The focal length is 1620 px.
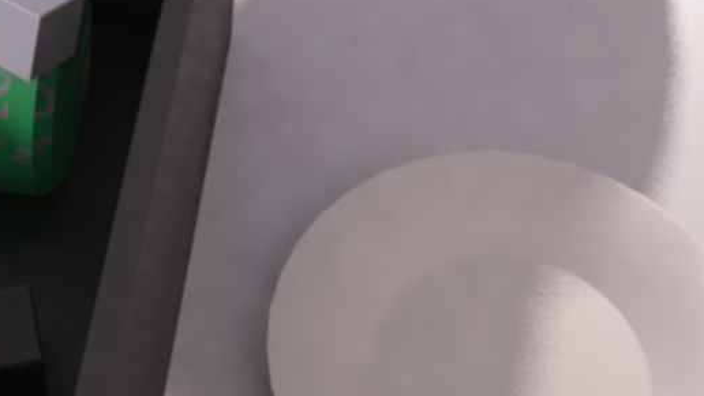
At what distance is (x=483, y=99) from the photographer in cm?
70.5

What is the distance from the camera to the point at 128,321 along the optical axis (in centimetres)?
43.1

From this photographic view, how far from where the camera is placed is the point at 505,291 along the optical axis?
0.64 m

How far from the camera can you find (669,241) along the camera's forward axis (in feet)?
2.13

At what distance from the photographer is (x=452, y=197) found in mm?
654
